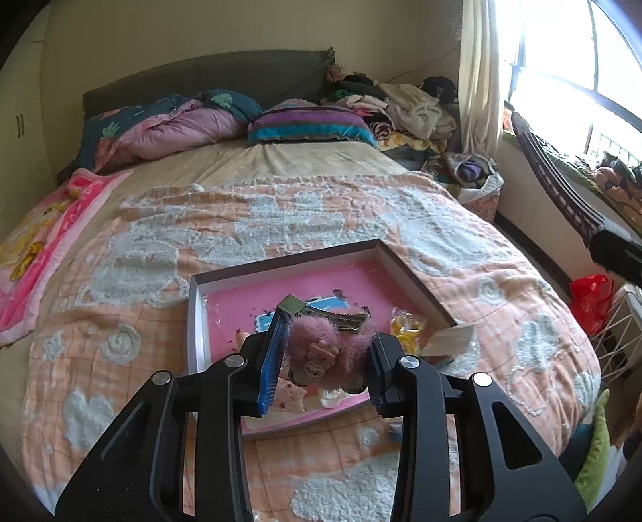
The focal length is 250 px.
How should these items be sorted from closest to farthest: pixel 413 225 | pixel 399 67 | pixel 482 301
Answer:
1. pixel 482 301
2. pixel 413 225
3. pixel 399 67

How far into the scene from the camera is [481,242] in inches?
18.52

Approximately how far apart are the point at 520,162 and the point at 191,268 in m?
1.924

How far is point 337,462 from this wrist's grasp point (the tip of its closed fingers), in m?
0.171

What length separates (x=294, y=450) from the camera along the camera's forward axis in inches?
7.20

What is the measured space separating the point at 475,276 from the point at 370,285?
0.669 feet

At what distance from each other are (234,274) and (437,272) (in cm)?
32.8

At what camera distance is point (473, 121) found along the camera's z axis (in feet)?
4.454

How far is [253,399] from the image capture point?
0.065 m

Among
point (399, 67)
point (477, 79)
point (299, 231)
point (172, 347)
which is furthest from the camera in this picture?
point (399, 67)

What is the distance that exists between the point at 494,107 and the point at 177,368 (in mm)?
2043

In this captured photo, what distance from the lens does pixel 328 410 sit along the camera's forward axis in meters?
0.191

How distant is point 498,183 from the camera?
1.194 m

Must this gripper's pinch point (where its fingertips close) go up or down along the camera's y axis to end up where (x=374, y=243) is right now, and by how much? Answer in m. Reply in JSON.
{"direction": "up", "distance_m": 0.056}

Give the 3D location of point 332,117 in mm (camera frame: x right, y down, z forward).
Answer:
(61, -670, 1066)

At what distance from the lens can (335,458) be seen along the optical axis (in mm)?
178

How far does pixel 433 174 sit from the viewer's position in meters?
1.411

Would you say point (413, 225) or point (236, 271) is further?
point (413, 225)

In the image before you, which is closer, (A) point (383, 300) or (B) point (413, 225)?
(A) point (383, 300)

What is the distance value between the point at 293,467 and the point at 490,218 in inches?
67.90

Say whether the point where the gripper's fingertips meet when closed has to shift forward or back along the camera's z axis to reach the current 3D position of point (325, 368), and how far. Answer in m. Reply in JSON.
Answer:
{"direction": "back", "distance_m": 0.042}

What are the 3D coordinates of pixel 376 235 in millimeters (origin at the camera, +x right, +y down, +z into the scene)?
(112, -41, 478)

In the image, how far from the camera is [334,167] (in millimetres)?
800

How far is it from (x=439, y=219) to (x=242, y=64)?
1858 millimetres

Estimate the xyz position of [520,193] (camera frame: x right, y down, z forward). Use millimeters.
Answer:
(1403, -437, 1268)

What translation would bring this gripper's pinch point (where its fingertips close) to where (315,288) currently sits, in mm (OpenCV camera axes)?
(-7, 13, 227)
